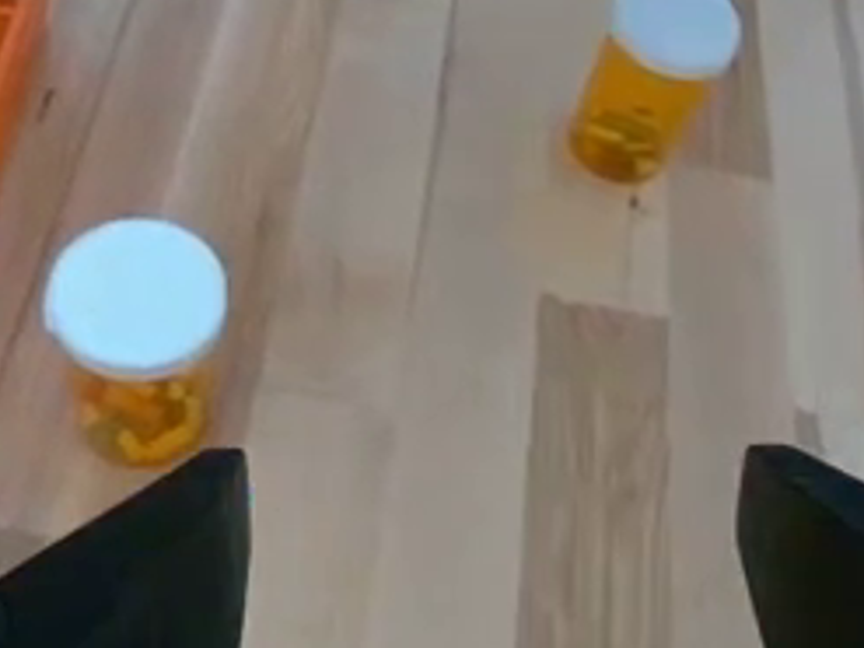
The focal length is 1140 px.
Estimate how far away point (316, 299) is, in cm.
37.4
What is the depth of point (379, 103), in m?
0.43
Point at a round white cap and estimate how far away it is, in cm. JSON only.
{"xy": [680, 29], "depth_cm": 37.7}
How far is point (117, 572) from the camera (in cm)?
7.8
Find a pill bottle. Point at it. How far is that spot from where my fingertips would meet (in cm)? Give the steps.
Where the fingertips would meet: pixel (509, 498), depth ≈ 11.0 cm
Pill bottle: pixel (134, 285), depth ≈ 28.8 cm
Forward = object depth − fingertip depth = 28.8 − 11.0 = 17.8 cm
Right of the fingertips ≈ -7.8 cm
Down from the fingertips ≈ -2.3 cm
Straight-line distance = √(forward² + right² + down²) = √(17.8² + (-7.8)² + (-2.3)²) = 19.6 cm
